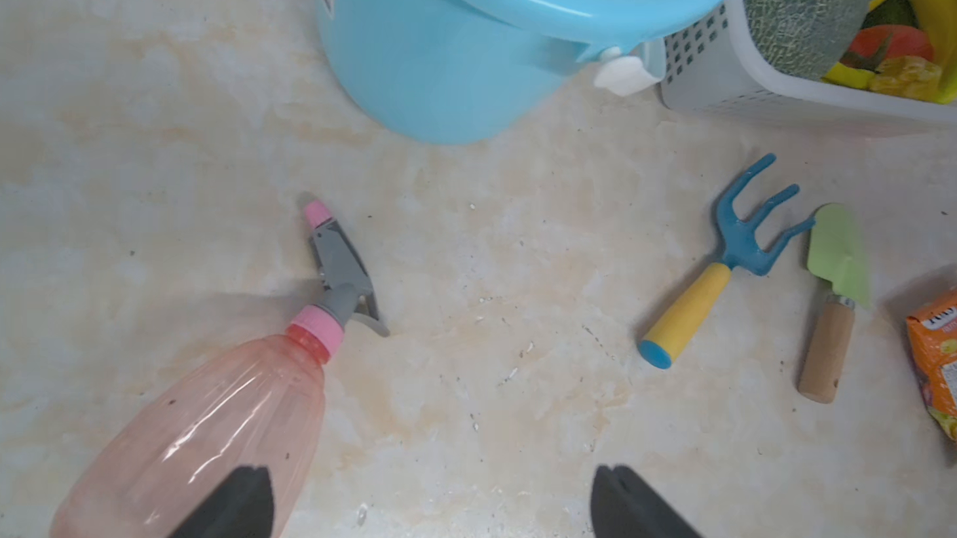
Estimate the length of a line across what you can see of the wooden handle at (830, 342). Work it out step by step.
Physical span ≈ 8.7 cm
Endpoints: (814, 400), (843, 298)
Apparent span = √((843 − 814)² + (400 − 298)²) = 106 px
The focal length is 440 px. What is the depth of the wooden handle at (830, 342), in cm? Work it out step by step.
Depth = focal length × physical span / apparent span = 440 × 8.7 / 106 = 36.1 cm
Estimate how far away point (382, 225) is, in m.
0.30
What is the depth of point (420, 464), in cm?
27.6
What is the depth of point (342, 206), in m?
0.29
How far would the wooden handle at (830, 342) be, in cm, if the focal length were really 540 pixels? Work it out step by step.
Depth = focal length × physical span / apparent span = 540 × 8.7 / 106 = 44.3 cm
